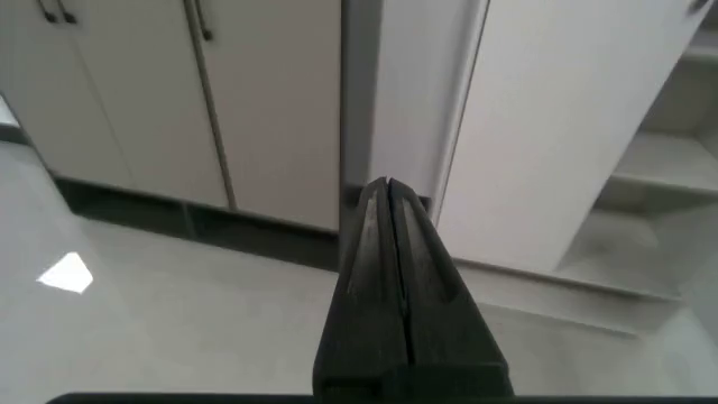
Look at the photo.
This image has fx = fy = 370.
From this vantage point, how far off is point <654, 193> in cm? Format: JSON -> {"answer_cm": 81.0}
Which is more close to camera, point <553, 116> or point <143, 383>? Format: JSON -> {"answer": "point <553, 116>"}
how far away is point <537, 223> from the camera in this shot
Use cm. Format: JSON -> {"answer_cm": 64.5}
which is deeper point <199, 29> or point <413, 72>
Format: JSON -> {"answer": "point <413, 72>"}
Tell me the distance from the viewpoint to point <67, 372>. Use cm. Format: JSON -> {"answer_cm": 68.9}
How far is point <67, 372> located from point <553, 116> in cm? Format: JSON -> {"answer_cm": 95.6}
